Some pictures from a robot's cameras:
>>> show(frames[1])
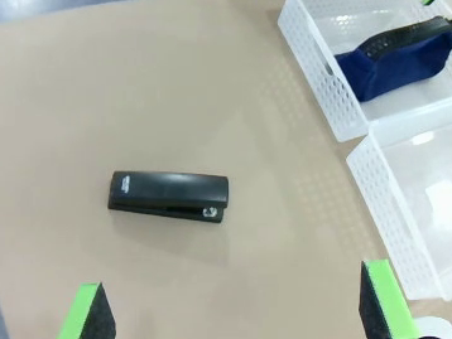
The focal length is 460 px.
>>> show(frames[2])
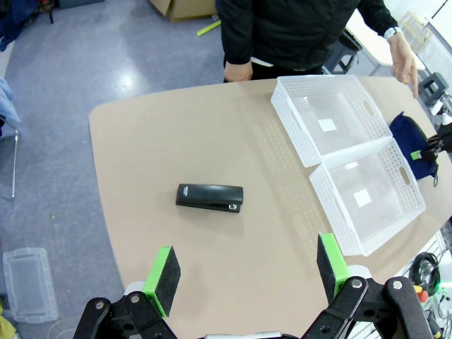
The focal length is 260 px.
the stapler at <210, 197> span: 11.3 centimeters
